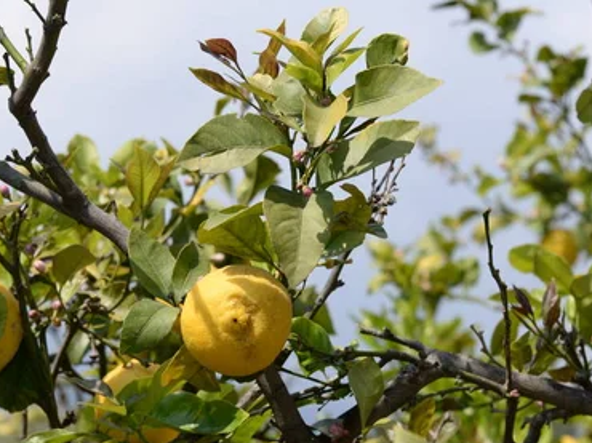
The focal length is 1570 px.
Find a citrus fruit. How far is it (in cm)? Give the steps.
Location: (236, 320)
Opposite edges: (191, 354), (282, 285)
Size in pixels = sqrt((282 - 191)^2 + (354 - 285)^2) = 114 px
Physical size: about 7.0 cm
Distance = focal length * physical size / size in pixels = 1570 * 7.0 / 114 = 96.4 cm
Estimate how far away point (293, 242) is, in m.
0.96
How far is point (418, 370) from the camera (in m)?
1.08
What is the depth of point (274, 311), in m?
0.97
